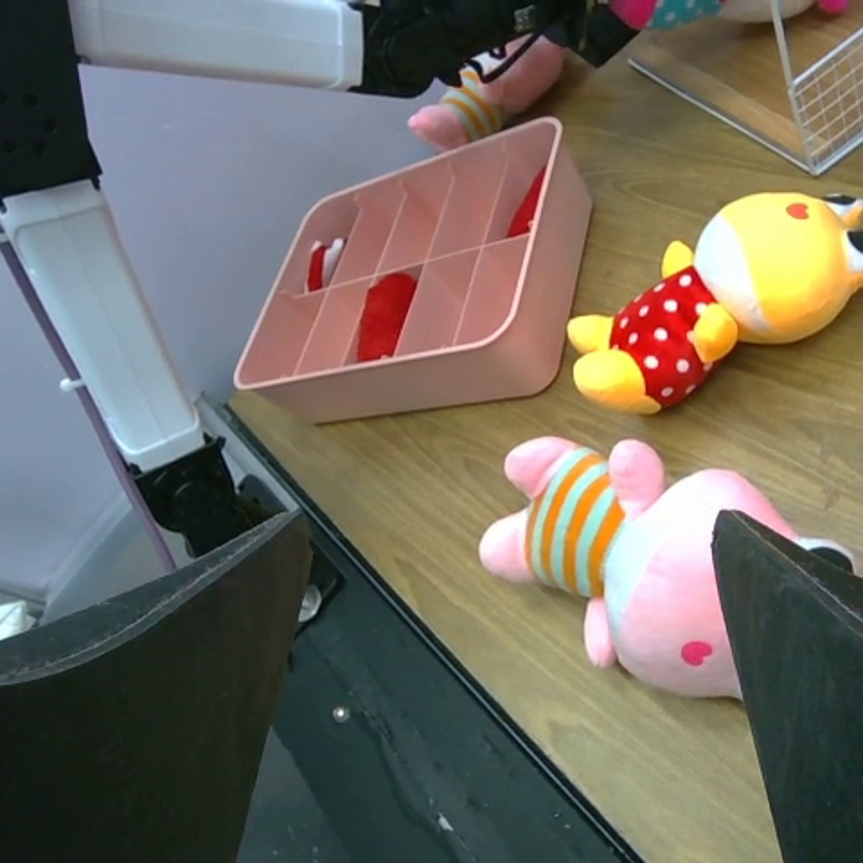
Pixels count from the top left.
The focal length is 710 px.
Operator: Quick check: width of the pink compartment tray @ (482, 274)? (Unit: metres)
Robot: 0.331
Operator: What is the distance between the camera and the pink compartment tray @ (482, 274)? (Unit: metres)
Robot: 0.563
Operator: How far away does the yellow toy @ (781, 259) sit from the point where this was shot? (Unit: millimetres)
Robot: 399
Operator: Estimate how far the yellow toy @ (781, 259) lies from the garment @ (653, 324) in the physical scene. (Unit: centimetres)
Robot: 8.5
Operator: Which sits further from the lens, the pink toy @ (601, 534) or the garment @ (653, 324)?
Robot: garment
